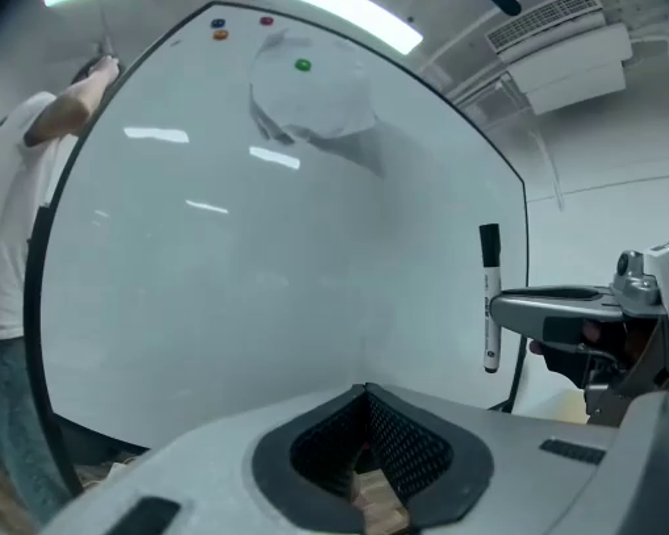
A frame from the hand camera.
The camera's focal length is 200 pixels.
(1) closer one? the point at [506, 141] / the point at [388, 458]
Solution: The point at [388, 458]
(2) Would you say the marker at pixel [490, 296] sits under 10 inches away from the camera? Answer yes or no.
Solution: Yes
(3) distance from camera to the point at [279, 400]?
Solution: 10.0 inches
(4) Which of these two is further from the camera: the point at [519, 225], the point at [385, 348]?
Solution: The point at [519, 225]
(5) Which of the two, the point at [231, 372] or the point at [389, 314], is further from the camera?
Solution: The point at [389, 314]
